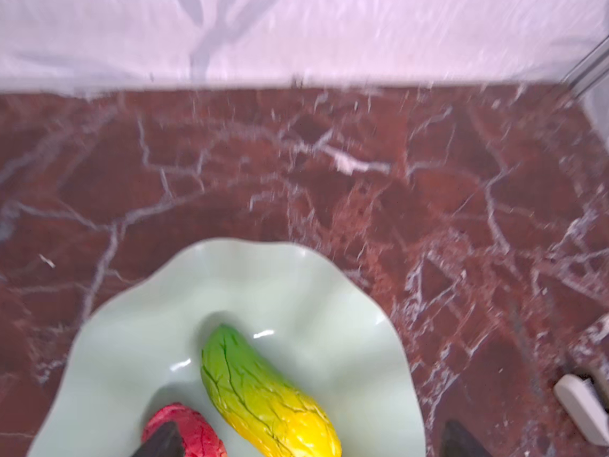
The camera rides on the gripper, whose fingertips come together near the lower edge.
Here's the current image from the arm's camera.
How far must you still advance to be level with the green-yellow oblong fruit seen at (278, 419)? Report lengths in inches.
3.8

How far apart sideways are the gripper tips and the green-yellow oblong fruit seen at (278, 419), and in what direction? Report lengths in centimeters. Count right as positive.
-1.9

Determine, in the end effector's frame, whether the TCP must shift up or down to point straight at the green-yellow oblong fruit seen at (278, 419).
down

